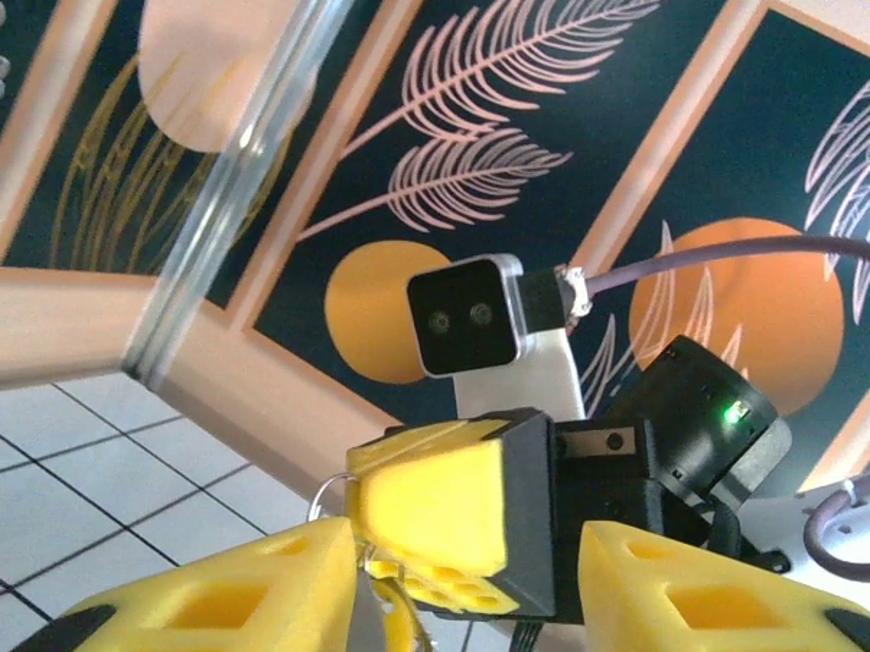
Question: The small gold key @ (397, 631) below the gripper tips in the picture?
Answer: Yes.

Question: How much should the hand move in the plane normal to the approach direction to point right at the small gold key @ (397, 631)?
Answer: To center the small gold key @ (397, 631) on the tool axis, the gripper moves 0.6 inches left and 1.9 inches down.

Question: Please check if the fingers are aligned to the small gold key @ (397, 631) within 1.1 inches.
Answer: No.

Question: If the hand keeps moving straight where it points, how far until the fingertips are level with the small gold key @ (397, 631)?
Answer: The remaining forward travel before the fingers are even with the small gold key @ (397, 631) is 0.8 inches.

